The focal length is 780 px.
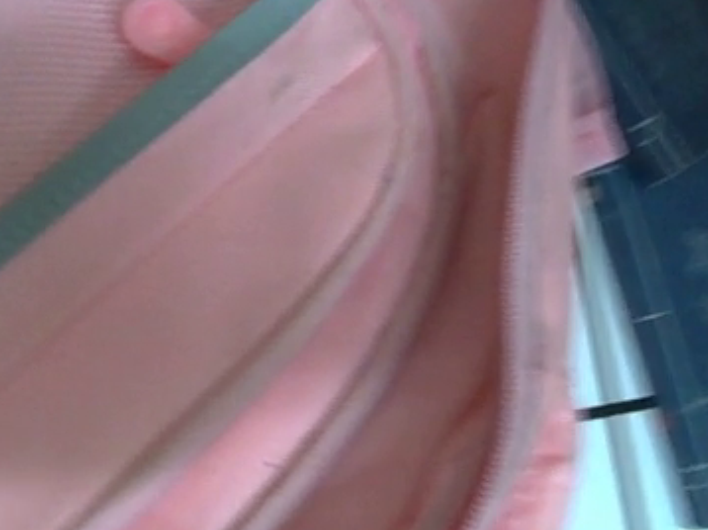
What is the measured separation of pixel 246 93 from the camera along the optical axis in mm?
174

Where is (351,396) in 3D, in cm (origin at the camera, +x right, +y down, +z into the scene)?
(-0.1, 3.0, 18.2)

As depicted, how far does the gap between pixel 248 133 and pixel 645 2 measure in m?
0.164

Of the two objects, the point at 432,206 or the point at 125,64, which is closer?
the point at 125,64

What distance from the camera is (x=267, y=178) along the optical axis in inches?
6.85

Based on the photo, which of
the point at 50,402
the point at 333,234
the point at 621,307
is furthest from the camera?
the point at 621,307

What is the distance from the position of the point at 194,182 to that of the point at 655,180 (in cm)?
16.1

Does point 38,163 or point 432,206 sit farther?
point 432,206

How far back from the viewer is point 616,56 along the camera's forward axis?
0.262 m

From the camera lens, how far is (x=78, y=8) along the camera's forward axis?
168 mm

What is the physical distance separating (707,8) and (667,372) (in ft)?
0.405

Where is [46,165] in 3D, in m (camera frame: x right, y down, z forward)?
(-0.065, -0.021, 0.160)

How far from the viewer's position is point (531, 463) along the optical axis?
0.171 meters

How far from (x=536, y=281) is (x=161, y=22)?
10.2 cm

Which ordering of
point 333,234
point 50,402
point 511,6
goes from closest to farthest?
point 50,402 → point 333,234 → point 511,6

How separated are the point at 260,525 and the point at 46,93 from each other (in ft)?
0.345

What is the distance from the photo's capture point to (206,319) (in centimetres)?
16.5

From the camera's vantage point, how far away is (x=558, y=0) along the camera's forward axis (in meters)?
0.212

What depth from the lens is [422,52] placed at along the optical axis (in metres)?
0.204

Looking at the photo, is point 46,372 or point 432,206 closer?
point 46,372

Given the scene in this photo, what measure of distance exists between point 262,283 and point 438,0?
100 millimetres

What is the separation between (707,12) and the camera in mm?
279

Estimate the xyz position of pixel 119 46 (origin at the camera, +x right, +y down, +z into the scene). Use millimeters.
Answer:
(-52, -49, 171)
